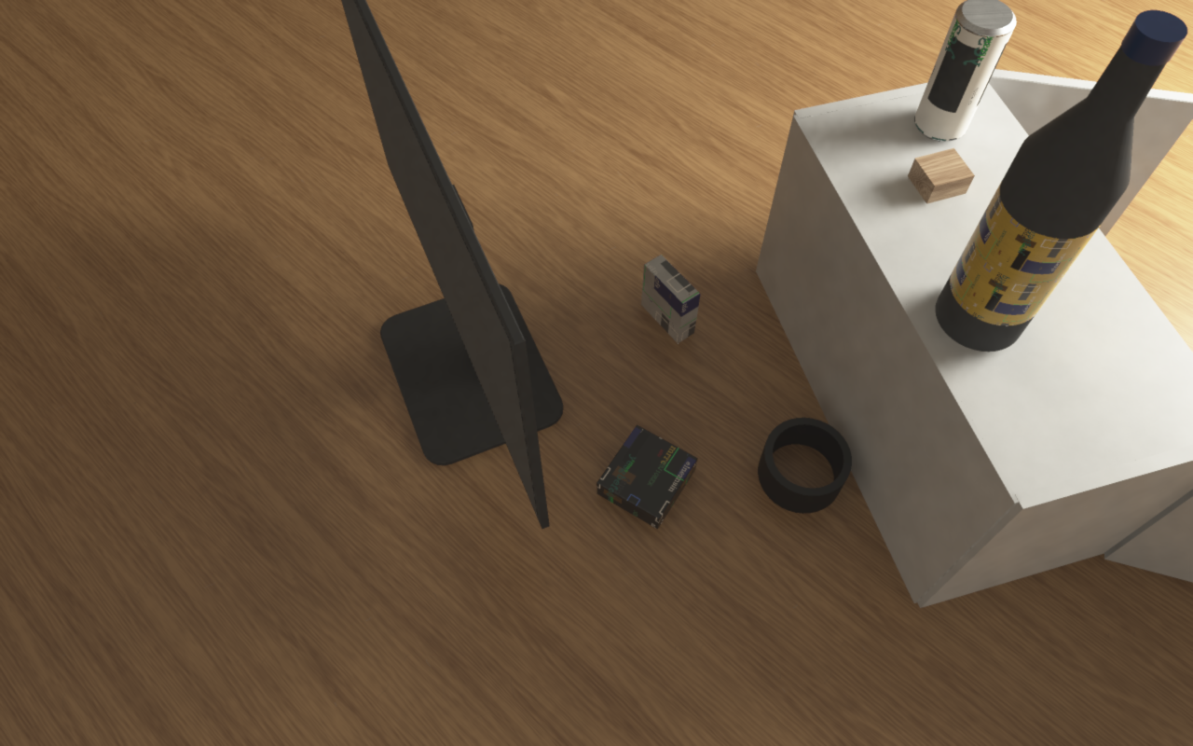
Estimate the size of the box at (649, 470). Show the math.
True size ≈ 9.0 cm
Opposite edges: (625, 510), (667, 441)
Size in the image = √((667 − 625)² + (510 − 441)²) = 81 px
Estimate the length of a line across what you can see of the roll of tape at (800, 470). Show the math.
True size ≈ 10.5 cm
Opposite edges: (782, 507), (825, 422)
Size in the image = √((825 − 782)² + (507 − 422)²) = 95 px
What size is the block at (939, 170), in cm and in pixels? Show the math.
True size ≈ 4.5 cm
Opposite edges: (935, 153), (947, 197)
Size in the image = √((947 − 935)² + (197 − 153)²) = 46 px
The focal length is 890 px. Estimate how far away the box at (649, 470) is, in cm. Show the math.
Depth = focal length × true size ÷ size in the image = 890 × 9.0 ÷ 81 = 98.9 cm
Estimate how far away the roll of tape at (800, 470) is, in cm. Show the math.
Depth = focal length × true size ÷ size in the image = 890 × 10.5 ÷ 95 = 98.4 cm
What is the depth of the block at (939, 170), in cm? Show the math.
Depth = focal length × true size ÷ size in the image = 890 × 4.5 ÷ 46 = 87.1 cm
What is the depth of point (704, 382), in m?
1.056
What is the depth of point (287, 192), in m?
1.218
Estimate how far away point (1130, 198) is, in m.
1.051
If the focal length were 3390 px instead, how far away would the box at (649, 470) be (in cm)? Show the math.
Depth = focal length × true size ÷ size in the image = 3390 × 9.0 ÷ 81 = 376.7 cm
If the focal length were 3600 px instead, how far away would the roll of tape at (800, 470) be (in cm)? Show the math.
Depth = focal length × true size ÷ size in the image = 3600 × 10.5 ÷ 95 = 397.9 cm
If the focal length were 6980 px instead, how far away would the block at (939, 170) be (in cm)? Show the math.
Depth = focal length × true size ÷ size in the image = 6980 × 4.5 ÷ 46 = 682.8 cm
